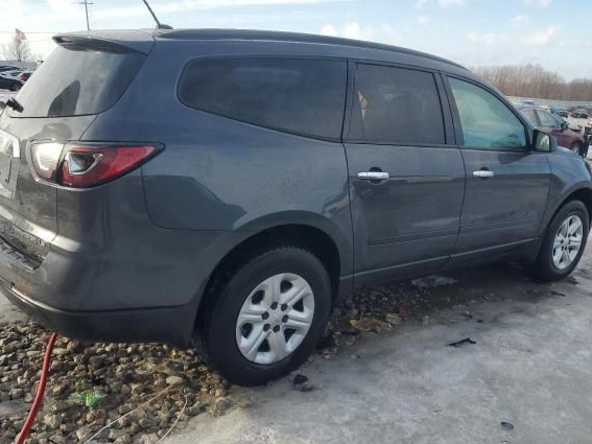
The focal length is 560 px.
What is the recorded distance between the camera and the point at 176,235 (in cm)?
259

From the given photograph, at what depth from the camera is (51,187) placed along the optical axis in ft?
8.22

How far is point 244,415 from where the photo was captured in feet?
9.35

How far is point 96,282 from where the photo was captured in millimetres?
2483

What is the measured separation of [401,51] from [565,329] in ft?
7.64

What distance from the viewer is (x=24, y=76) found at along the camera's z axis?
1537 inches

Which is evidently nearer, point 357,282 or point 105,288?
point 105,288

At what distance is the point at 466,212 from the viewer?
398 centimetres

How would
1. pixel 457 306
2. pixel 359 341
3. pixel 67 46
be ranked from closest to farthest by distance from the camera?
pixel 67 46 → pixel 359 341 → pixel 457 306

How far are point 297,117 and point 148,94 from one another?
2.76 feet

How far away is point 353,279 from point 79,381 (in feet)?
5.43

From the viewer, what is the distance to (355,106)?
11.0ft

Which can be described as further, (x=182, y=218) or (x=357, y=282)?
(x=357, y=282)

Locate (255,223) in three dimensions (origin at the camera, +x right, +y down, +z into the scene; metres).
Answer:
(-0.20, 0.00, 2.79)

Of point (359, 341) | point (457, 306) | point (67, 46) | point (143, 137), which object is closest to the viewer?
point (143, 137)

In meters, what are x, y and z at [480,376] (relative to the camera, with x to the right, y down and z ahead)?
(1.10, 0.92, 3.34)

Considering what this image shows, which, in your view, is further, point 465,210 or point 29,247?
point 465,210

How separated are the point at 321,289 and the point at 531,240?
241 centimetres

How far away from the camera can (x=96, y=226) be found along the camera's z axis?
2.43 meters

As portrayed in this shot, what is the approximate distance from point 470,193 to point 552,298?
1491mm

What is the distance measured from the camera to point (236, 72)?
2.87 meters

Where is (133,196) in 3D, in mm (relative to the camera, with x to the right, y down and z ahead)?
(-716, -110, 2459)

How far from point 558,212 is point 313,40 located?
288 centimetres
